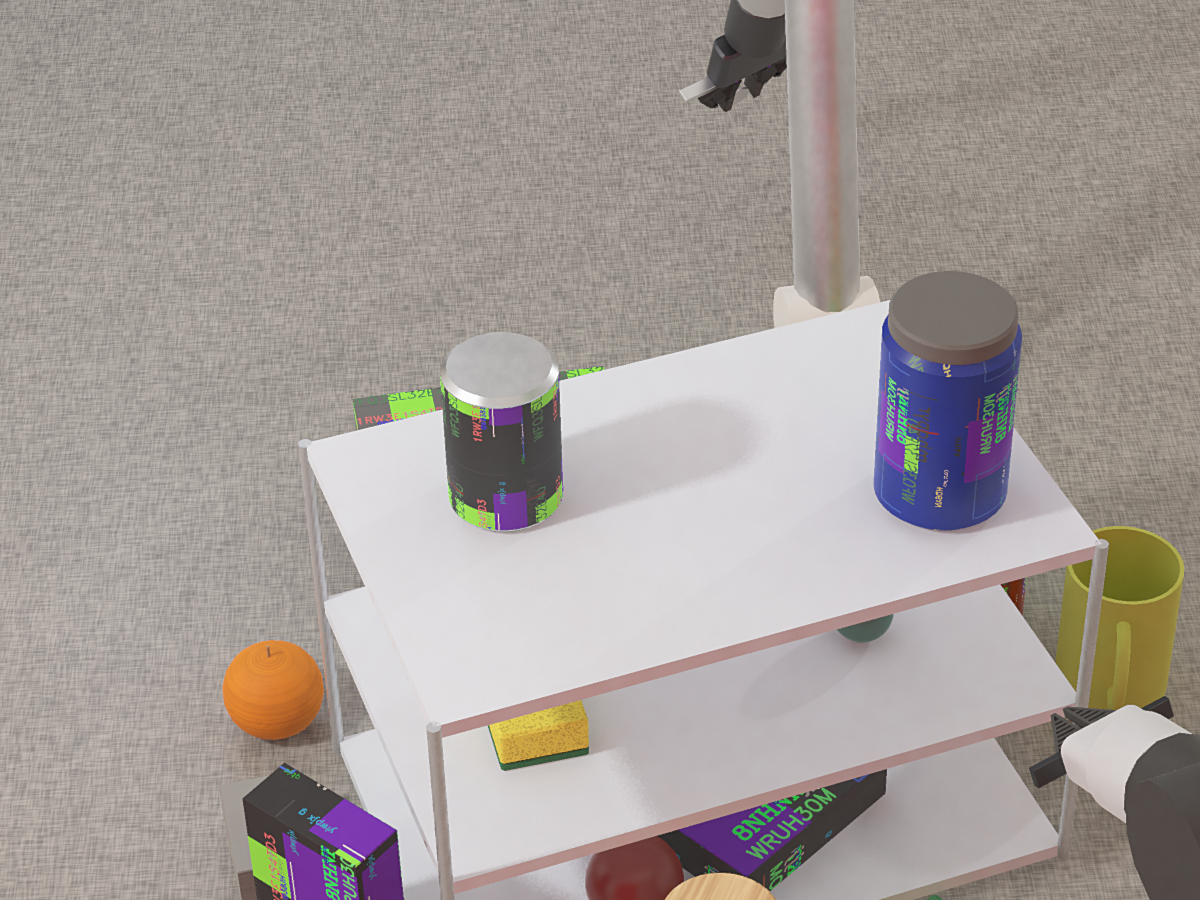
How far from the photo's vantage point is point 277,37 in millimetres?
2831

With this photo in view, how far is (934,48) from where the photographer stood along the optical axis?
2793 millimetres

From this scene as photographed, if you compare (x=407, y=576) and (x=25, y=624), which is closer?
(x=407, y=576)

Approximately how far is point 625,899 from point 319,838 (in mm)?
222

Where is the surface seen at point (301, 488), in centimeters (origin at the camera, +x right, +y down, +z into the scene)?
(-24.0, 3.1, 231.0)

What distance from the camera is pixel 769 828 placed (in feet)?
6.418

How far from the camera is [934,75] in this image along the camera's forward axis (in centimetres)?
275.6

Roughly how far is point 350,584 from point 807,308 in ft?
1.381

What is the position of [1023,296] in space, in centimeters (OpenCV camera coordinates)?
(36.7, -13.3, 248.7)

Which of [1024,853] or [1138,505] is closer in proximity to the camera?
[1024,853]

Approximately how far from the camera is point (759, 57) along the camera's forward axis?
8.008ft

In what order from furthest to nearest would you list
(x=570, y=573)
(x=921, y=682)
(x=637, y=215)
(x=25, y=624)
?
1. (x=637, y=215)
2. (x=25, y=624)
3. (x=921, y=682)
4. (x=570, y=573)

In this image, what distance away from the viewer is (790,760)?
186.4 centimetres

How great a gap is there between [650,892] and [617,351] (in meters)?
0.660

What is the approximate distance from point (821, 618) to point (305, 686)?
46.4cm

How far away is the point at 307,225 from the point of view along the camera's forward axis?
8.489 feet

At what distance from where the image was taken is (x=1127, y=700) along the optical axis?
2.085 metres
